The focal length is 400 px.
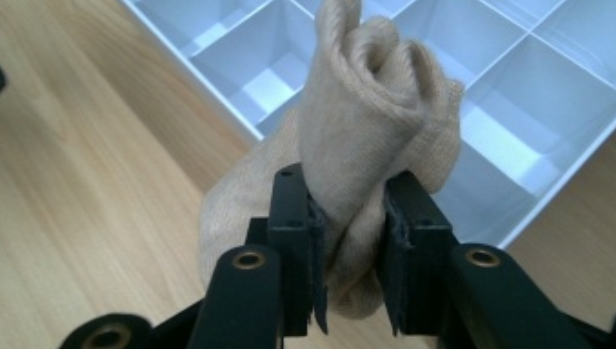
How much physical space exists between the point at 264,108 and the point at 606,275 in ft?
0.755

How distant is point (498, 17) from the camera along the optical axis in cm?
23.1

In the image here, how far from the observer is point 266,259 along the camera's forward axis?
6.6cm

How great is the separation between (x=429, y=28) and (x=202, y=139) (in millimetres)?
178

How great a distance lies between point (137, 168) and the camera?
10.56 inches

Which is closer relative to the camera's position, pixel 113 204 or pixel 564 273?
pixel 564 273

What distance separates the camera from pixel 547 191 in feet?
0.536

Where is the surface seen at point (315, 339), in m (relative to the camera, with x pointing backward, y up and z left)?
(-0.223, -0.092, -0.004)

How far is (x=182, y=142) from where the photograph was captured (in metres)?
0.273

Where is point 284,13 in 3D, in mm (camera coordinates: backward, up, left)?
(-255, 105, 16)

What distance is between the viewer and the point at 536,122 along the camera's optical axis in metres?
0.256

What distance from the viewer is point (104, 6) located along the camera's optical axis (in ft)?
1.063

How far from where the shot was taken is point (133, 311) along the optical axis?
233 mm

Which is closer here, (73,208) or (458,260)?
(458,260)

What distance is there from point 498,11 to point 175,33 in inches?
8.53

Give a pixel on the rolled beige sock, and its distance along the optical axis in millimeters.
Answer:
(371, 131), 72 millimeters

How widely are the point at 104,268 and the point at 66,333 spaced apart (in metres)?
0.041

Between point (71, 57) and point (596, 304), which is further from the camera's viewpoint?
point (71, 57)
